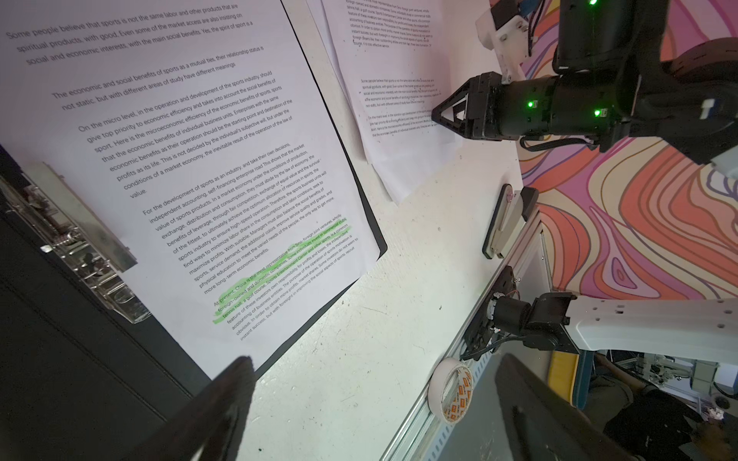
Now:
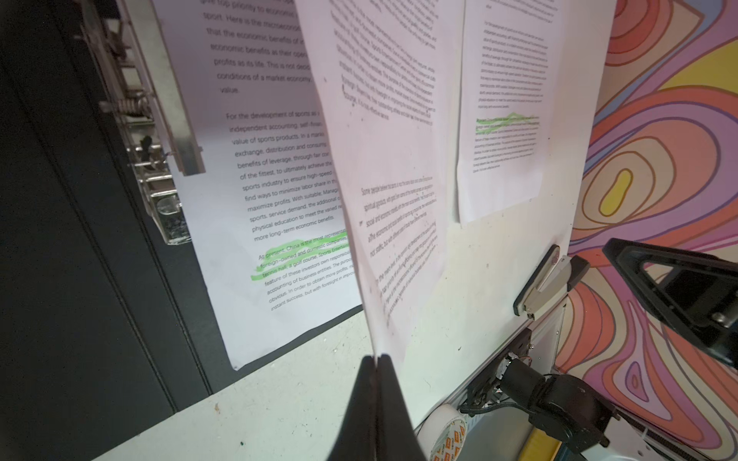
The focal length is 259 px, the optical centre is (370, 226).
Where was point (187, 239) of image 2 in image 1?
[148, 314]
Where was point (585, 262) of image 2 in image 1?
[534, 189]
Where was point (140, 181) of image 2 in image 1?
[93, 288]
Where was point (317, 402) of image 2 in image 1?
[315, 396]
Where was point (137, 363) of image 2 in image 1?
[146, 417]
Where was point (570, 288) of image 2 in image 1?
[528, 217]
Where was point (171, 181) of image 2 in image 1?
[118, 277]
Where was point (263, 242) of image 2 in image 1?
[213, 291]
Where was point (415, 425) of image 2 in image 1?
[422, 386]
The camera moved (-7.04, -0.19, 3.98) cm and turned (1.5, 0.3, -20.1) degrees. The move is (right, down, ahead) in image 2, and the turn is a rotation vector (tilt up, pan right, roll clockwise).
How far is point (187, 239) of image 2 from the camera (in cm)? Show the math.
Match in image 1: (148, 314)
Lens distortion: small
With the camera's turn undone = (148, 314) rotated by (-1.5, -0.3, 20.1) degrees = (126, 239)
Parallax in x = 126 - 187 = -61 px
Pixels from centre = 126 - 370 = -244 px
Depth = (focal length * move right - pixels from centre * move ahead) / parallax = (259 * (-7.04) - (-244) * 3.98) / (-61) = (-1823.36 - (-971.12)) / (-61) = -852.24 / (-61) = 14.0 cm
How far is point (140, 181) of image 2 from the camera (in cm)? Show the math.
Match in image 1: (93, 288)
Lens distortion: small
With the camera's turn undone = (93, 288) rotated by (-1.5, -0.3, 20.1) degrees = (84, 195)
Parallax in x = 84 - 140 = -56 px
Pixels from centre = 84 - 370 = -286 px
Depth = (focal length * move right - pixels from centre * move ahead) / parallax = (259 * (-7.04) - (-286) * 3.98) / (-56) = (-1823.36 - (-1138.28)) / (-56) = -685.08 / (-56) = 12.2 cm
